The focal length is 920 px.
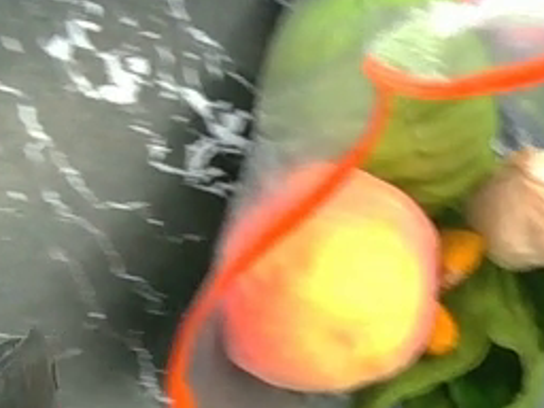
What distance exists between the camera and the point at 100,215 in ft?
1.301

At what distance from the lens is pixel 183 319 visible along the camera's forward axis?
0.405 meters

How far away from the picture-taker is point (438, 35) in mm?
241

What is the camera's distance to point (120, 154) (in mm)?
404

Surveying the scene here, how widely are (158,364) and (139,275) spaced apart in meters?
0.039

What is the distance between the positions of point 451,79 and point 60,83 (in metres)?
0.217

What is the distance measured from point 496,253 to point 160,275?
16.6 centimetres

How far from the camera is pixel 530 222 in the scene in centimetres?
27.5

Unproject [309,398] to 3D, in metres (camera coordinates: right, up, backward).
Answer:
(0.018, -0.091, -0.426)

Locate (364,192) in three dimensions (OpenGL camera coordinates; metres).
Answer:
(0.028, 0.003, -0.276)

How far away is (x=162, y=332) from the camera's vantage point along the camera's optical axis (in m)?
0.401

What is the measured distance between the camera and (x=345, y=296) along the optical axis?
0.884 feet

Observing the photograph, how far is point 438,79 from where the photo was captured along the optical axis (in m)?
0.229

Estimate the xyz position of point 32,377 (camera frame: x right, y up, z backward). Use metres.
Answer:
(-0.036, -0.026, -0.141)

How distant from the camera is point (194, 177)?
1.366ft
